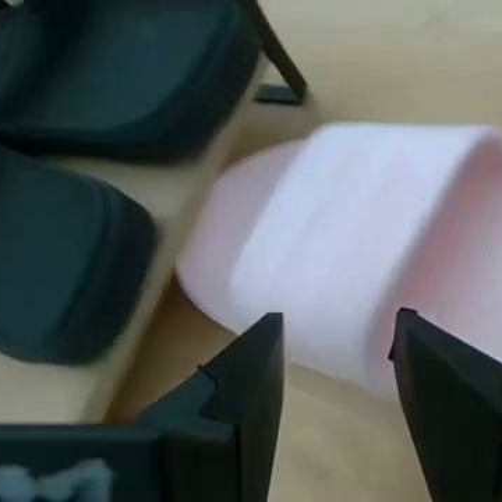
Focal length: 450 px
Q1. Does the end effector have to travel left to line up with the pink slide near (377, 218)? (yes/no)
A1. no

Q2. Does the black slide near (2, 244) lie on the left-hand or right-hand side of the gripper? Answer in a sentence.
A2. The side of the gripper that the black slide near (2, 244) is on is the left.

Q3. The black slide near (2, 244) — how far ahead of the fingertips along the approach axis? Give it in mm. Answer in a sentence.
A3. Along the gripper's pointing direction, the black slide near (2, 244) lies ahead of the fingertips by 101 mm.

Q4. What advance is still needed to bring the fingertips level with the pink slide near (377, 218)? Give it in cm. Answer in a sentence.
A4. The pink slide near (377, 218) lies ahead of the gripper tips, along the gripper axis, by 3.9 cm.

